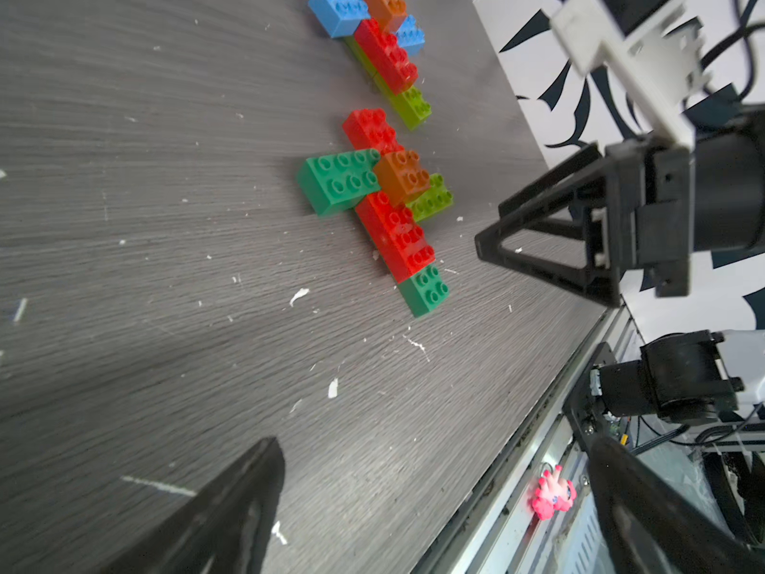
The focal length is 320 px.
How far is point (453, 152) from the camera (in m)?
0.42
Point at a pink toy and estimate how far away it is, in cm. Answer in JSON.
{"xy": [553, 497], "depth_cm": 29.5}
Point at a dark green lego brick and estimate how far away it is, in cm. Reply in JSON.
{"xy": [337, 180], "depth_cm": 22.7}
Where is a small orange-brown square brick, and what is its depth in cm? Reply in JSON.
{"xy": [404, 180], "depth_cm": 24.5}
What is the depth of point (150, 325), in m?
0.15
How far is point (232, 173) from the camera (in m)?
0.21
